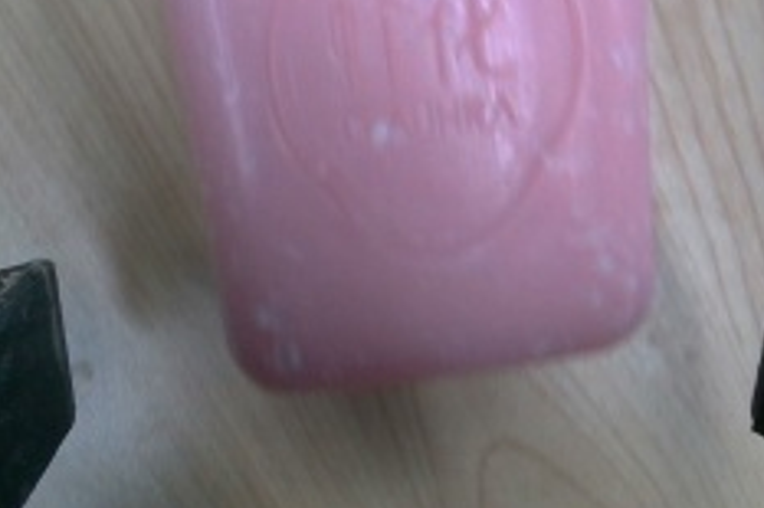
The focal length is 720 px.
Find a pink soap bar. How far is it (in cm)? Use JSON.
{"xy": [404, 8], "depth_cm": 6.7}
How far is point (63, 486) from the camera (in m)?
0.113
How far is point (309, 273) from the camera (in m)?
0.073
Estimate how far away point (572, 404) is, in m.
0.115
